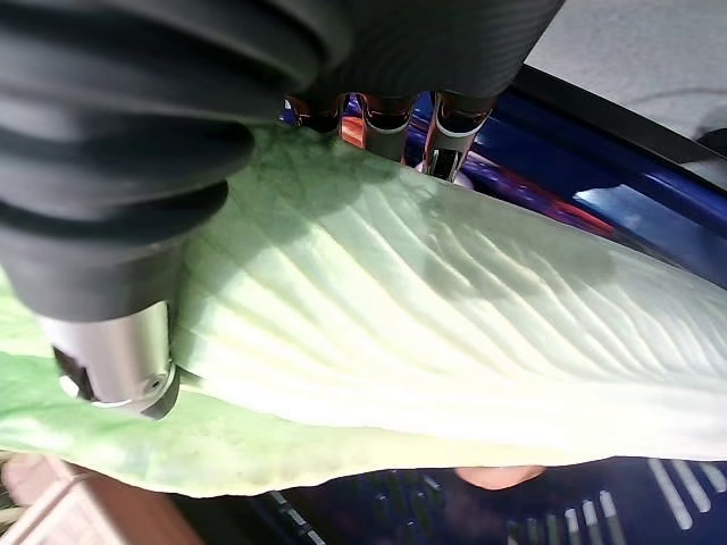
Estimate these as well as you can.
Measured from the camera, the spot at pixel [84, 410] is 4.0 in away.
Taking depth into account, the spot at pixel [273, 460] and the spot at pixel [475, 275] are 3.1 in apart.
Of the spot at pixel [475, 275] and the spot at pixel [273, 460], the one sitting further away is the spot at pixel [273, 460].
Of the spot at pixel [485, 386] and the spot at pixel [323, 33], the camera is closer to the spot at pixel [323, 33].
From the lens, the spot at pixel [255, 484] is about 4.3 in away.
